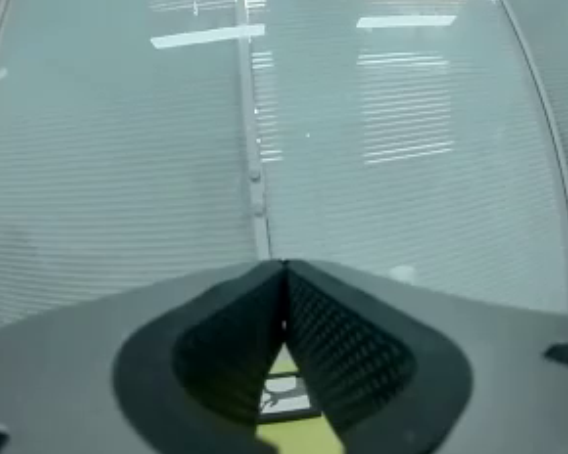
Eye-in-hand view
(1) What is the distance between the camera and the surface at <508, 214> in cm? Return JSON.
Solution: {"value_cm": 76.3}
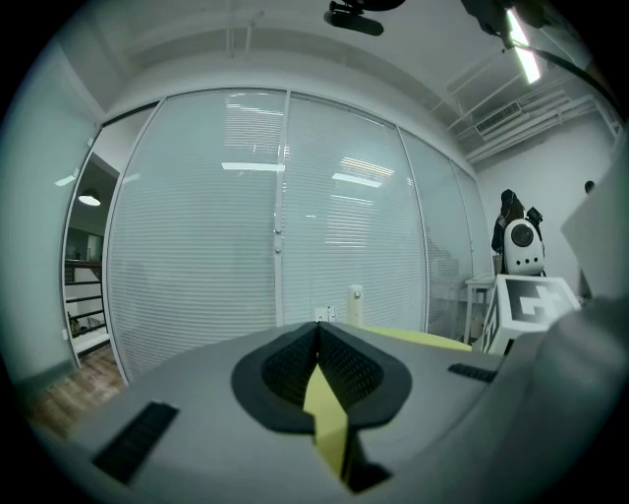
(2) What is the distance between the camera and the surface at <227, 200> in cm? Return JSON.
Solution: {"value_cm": 60.5}
